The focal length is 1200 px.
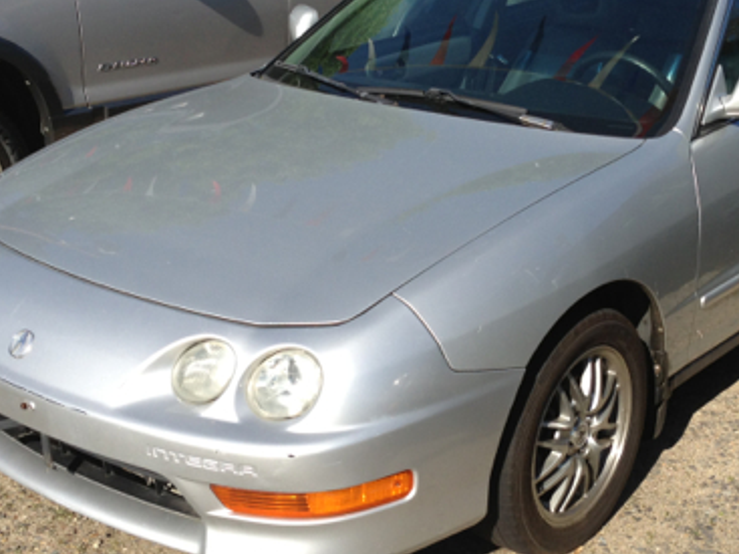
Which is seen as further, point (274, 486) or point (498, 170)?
point (498, 170)

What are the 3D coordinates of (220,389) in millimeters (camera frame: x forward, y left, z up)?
(2675, 328, -248)

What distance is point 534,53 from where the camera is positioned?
3.82 metres

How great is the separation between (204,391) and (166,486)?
0.35 metres

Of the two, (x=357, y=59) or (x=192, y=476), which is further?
(x=357, y=59)

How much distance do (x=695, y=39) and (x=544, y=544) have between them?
1.60 m

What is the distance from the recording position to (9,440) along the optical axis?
3135 mm

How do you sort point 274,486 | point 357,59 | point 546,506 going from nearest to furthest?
1. point 274,486
2. point 546,506
3. point 357,59

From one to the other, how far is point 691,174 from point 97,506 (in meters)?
1.87

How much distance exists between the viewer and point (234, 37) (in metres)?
5.79

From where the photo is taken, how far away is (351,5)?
14.7 feet

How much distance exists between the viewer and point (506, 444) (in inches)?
117

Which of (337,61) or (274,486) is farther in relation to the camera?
(337,61)

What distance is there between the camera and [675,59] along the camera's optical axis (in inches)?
143

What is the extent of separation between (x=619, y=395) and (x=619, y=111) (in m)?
0.85

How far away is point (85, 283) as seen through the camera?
293 centimetres

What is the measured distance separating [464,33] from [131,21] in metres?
1.99

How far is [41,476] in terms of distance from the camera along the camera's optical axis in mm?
3031

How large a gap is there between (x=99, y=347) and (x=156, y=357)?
0.52 ft

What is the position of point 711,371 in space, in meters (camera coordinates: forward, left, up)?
(4.48, -1.29, -0.36)

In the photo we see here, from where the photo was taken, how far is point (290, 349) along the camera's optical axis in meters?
2.66

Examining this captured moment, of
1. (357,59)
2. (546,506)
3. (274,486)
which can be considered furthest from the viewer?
(357,59)

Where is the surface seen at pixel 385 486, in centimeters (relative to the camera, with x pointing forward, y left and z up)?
(271, -4, -47)
